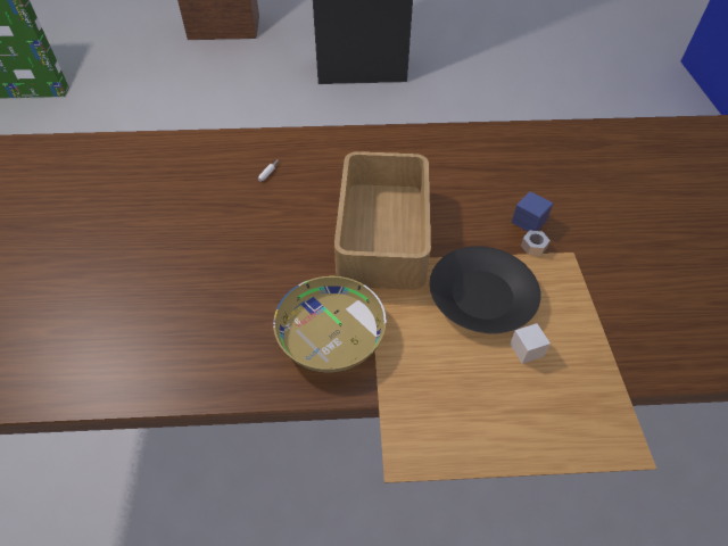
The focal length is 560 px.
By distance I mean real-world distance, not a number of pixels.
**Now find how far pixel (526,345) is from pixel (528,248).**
18 centimeters

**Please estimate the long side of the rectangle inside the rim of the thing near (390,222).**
19 centimeters

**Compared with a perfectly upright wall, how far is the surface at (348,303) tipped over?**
89°

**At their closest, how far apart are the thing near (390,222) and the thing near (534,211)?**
13 centimeters

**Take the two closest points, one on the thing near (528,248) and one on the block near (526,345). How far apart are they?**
14 centimeters

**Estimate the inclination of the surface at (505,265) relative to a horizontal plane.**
27°

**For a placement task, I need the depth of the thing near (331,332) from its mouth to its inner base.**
2 centimeters

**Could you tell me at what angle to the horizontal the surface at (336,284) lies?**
69°

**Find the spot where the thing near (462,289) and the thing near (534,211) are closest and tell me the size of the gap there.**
7 centimeters

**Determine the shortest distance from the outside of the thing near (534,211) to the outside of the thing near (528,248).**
1 centimeter

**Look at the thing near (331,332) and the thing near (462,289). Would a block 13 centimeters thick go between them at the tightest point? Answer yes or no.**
no

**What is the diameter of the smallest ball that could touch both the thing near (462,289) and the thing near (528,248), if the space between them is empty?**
3 centimeters

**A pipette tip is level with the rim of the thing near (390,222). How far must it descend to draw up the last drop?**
6 centimeters

